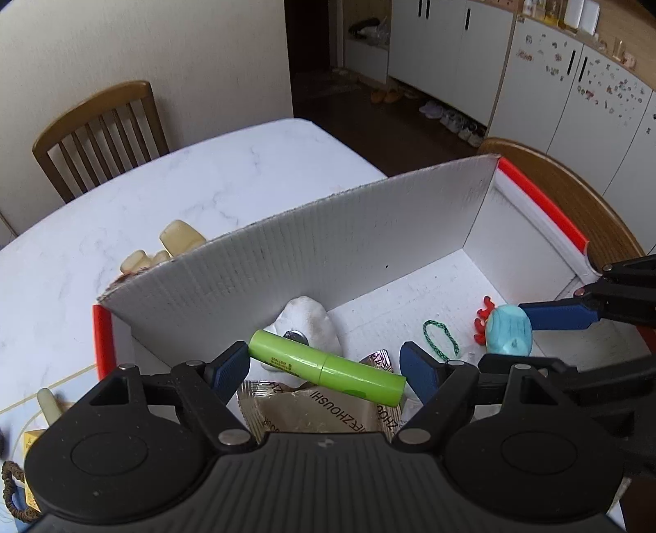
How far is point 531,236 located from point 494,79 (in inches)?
69.45

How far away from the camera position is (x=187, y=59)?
767 millimetres

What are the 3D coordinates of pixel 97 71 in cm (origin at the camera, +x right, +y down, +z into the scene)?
(-71.9, -64.0, 60.5)

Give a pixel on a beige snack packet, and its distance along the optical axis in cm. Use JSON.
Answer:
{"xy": [312, 410], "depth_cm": 16.4}

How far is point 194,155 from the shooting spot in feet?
1.257

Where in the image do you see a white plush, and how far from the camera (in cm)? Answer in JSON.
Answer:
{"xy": [308, 320], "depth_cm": 19.4}

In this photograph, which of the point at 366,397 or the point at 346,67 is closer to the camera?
the point at 366,397

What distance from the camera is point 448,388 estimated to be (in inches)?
3.24

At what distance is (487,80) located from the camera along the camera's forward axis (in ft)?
4.435

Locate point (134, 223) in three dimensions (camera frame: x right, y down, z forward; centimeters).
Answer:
(-22.5, -5.9, 31.0)

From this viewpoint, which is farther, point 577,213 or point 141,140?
point 141,140

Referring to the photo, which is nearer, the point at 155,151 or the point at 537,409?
the point at 537,409

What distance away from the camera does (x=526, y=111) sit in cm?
124.1

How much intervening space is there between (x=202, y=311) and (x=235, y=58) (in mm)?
1063

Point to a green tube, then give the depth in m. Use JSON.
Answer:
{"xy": [328, 367], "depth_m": 0.136}

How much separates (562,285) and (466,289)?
0.090 m

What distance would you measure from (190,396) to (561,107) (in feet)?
5.881

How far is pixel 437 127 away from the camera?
6.181 ft

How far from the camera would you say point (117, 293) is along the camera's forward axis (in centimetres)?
12.8

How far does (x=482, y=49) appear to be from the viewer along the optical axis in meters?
1.239

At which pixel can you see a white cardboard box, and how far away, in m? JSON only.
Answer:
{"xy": [328, 254], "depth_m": 0.189}
